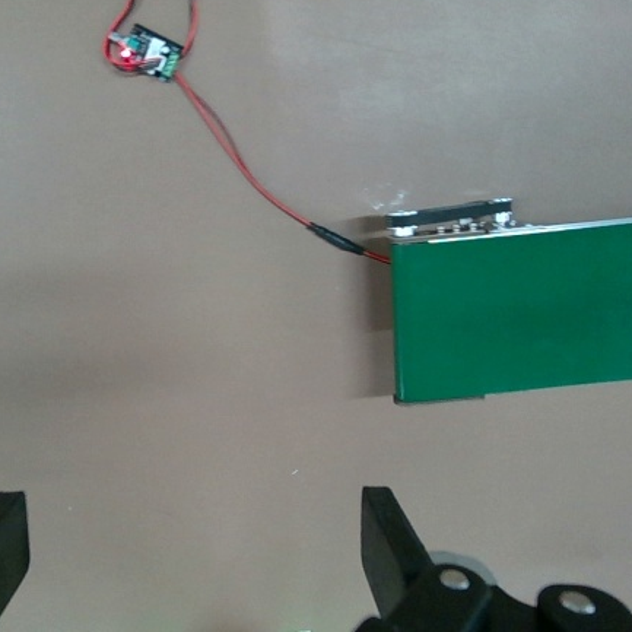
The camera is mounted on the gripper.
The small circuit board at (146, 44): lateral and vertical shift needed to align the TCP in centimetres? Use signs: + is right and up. -6.9, 25.0
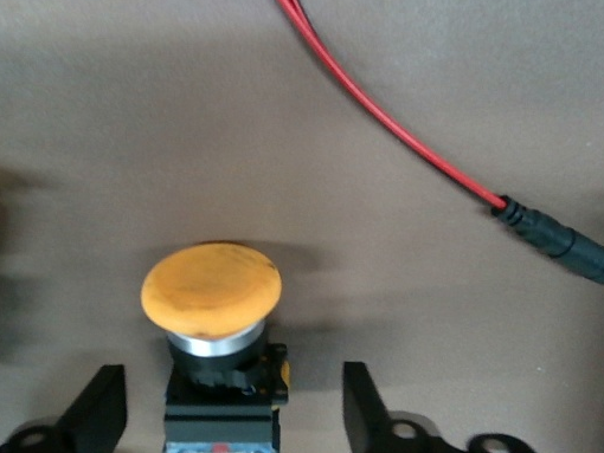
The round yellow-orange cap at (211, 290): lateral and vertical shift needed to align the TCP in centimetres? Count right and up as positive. -0.4, 4.2
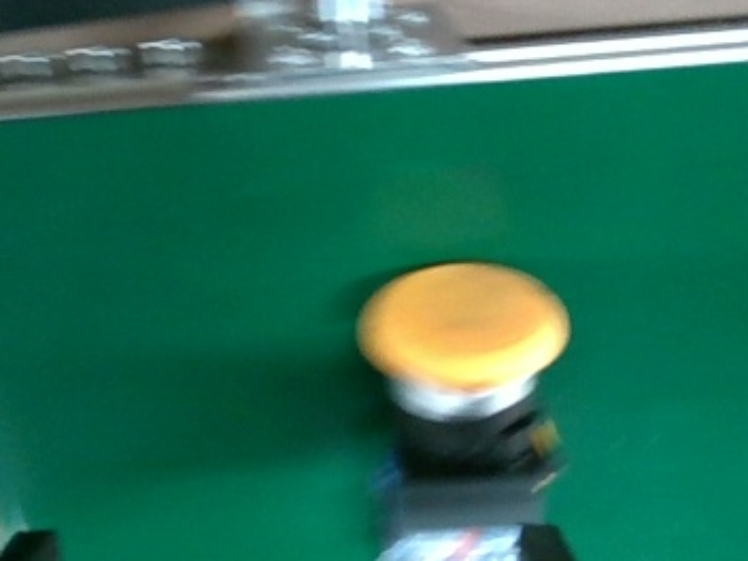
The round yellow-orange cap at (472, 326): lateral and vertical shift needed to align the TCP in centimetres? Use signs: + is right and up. 3.8, 4.2
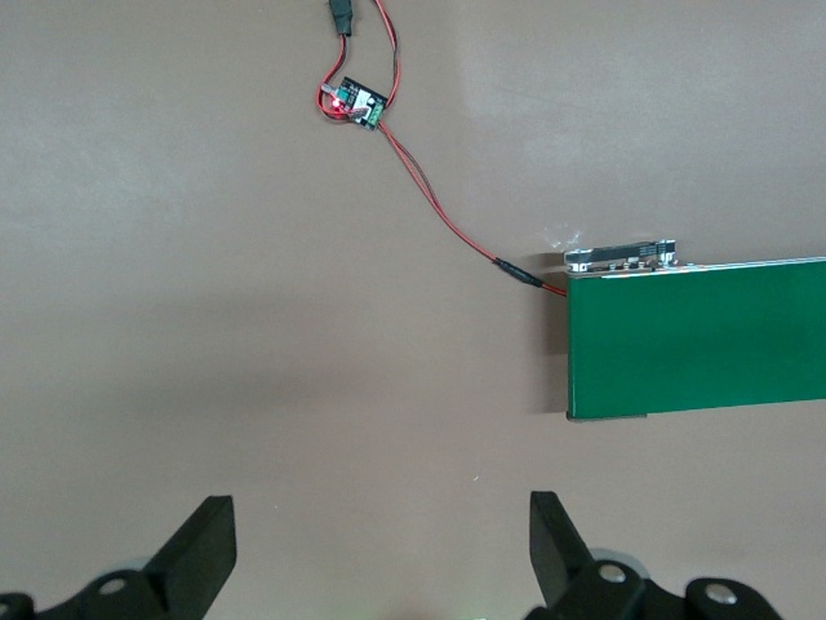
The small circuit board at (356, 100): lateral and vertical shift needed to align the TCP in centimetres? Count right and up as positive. -5.1, 24.9
